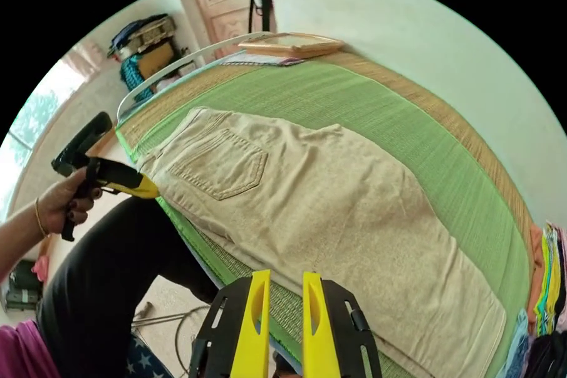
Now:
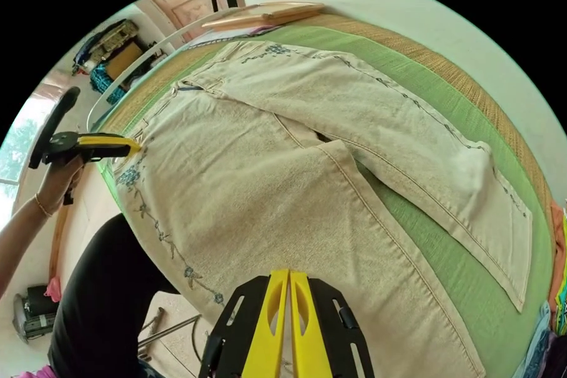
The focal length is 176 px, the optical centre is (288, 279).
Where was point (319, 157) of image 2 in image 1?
[335, 204]
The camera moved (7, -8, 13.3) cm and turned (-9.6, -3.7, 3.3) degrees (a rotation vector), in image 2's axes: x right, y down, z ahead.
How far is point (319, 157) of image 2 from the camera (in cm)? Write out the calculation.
In image 1: (335, 204)
Lens distortion: too large to triangulate
Depth: about 15.5 cm
